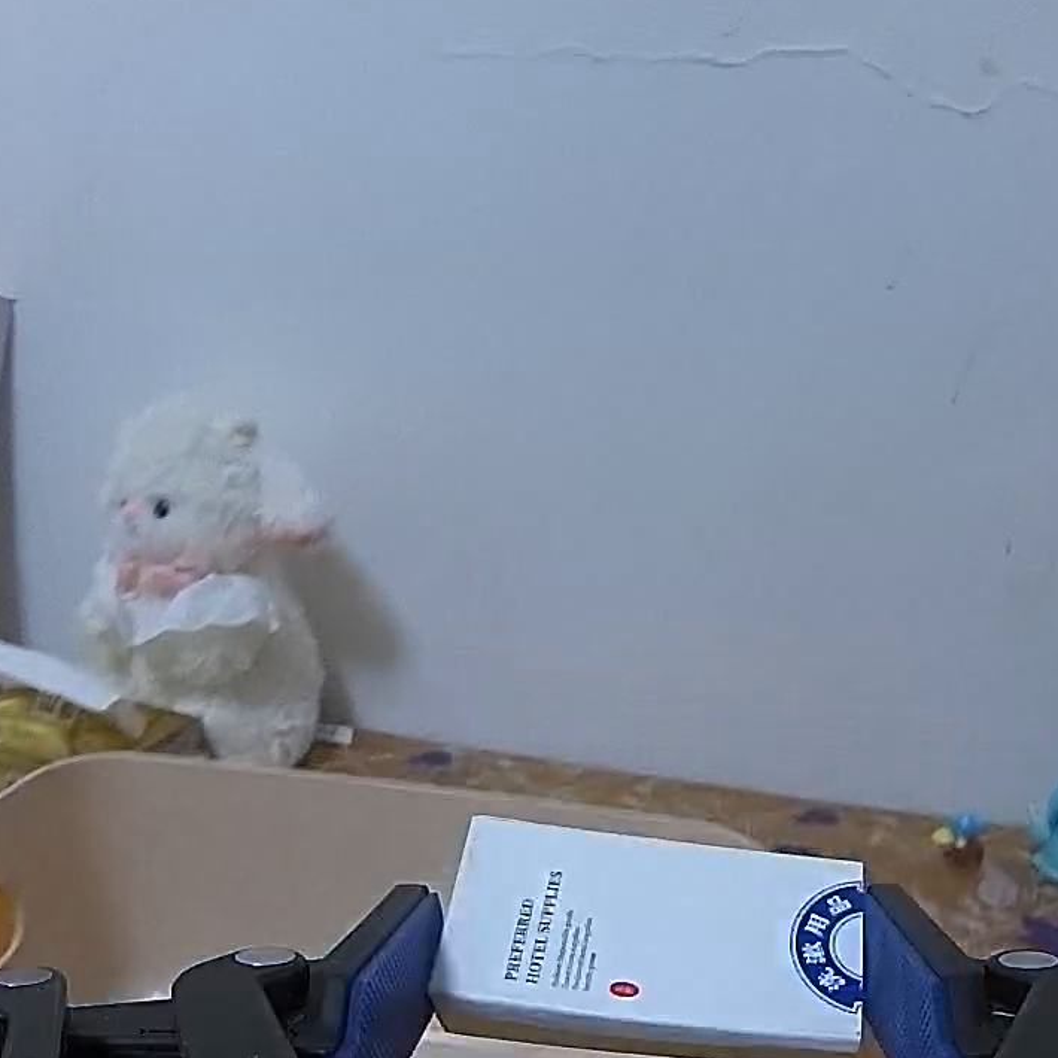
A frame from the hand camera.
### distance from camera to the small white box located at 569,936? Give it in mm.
128 millimeters

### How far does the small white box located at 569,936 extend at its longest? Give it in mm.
49 millimeters

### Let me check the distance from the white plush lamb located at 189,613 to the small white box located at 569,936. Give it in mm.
516 millimeters

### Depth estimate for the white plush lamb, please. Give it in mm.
580 millimeters

